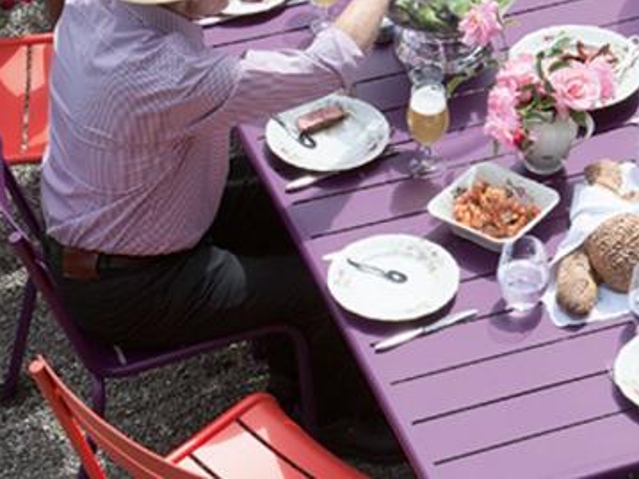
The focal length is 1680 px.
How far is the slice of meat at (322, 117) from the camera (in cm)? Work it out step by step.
Opposite edges: (297, 133), (347, 111)
Physical size across the view ≈ 15.3 cm
Apparent size = sqrt((347 - 297)^2 + (133 - 111)^2) = 55 px
Depth = focal length * physical size / apparent size = 1680 * 15.3 / 55 = 467.3 cm
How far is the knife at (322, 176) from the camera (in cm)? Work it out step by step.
Opposite edges: (284, 189), (397, 147)
Physical size across the view ≈ 32.9 cm
Apparent size = sqrt((397 - 284)^2 + (189 - 147)^2) = 121 px
Depth = focal length * physical size / apparent size = 1680 * 32.9 / 121 = 456.8 cm
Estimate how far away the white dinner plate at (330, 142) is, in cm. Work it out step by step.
Opposite edges: (272, 155), (385, 115)
Physical size across the view ≈ 33.3 cm
Apparent size = sqrt((385 - 272)^2 + (155 - 115)^2) = 120 px
Depth = focal length * physical size / apparent size = 1680 * 33.3 / 120 = 466.2 cm
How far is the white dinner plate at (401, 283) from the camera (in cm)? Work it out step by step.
Opposite edges: (325, 277), (460, 277)
Physical size across the view ≈ 34.1 cm
Apparent size = 460 - 325 = 135 px
Depth = focal length * physical size / apparent size = 1680 * 34.1 / 135 = 424.4 cm
